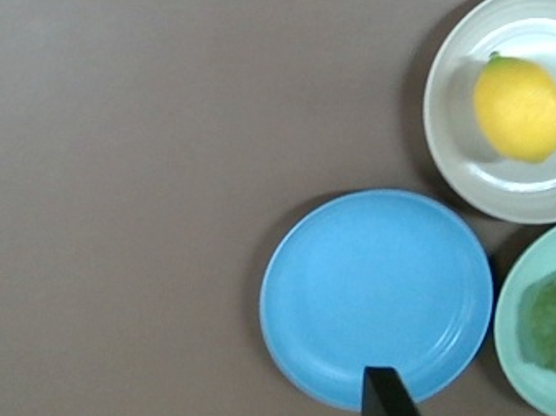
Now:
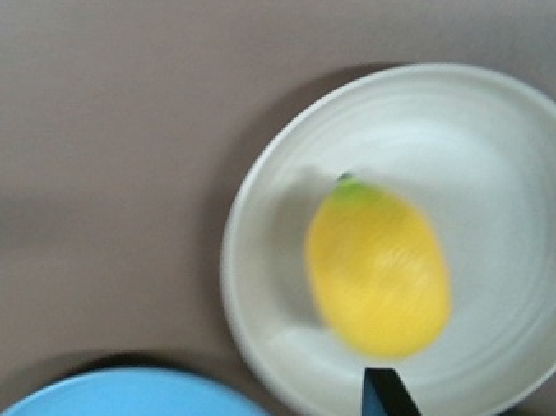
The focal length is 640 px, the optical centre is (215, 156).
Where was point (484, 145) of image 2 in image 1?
out of view
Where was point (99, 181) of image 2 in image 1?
[336, 79]
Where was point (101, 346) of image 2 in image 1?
[342, 188]
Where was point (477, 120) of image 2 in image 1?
out of view
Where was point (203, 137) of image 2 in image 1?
[398, 45]
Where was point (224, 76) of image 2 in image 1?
[409, 6]
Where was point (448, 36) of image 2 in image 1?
out of view
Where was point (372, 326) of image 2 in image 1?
[525, 134]
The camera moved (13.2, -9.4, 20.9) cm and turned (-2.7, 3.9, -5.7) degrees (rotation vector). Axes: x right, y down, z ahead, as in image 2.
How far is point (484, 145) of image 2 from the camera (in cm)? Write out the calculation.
In image 1: out of view, so can't triangulate
Estimated depth: about 32.5 cm
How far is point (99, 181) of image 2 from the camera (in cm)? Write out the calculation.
In image 1: (336, 79)
Lens distortion: small
With the camera's turn undone = (336, 79) rotated by (2.7, -3.9, 5.7) degrees = (301, 59)
Shift in x = 301 - 99 = 202 px
Pixels from centre = 301 - 215 = 86 px
Depth = (focal length * move right - pixels from centre * move ahead) / shift = (640 * 13.2 - 86 * 20.9) / 202 = (8448 - 1797.4) / 202 = 6650.6 / 202 = 32.9 cm
